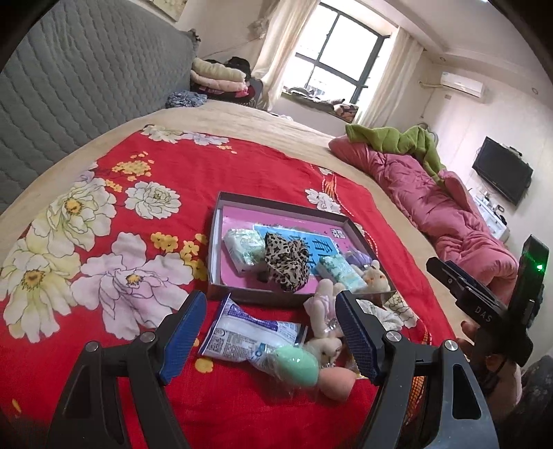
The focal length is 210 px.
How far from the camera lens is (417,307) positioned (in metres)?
0.36

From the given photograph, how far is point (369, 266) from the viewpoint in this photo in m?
0.36

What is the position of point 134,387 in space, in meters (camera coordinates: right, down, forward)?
(-0.044, 0.048, 0.044)

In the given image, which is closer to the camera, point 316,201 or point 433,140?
point 316,201

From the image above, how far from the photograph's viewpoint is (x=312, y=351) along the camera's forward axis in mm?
219

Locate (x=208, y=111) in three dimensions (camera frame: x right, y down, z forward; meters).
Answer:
(-0.369, -0.726, 1.045)

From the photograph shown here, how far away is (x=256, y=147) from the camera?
669mm

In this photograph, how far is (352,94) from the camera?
9.853ft

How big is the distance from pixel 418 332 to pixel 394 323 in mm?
88

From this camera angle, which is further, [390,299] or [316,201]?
[316,201]

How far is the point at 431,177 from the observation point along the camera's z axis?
896 mm

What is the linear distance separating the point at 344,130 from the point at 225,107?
219.3 cm

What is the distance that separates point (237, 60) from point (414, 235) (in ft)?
8.80

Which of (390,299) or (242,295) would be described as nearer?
(242,295)

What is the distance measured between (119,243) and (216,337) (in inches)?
7.58

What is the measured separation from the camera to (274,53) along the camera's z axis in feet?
6.14

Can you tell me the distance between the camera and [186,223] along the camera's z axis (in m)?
0.33
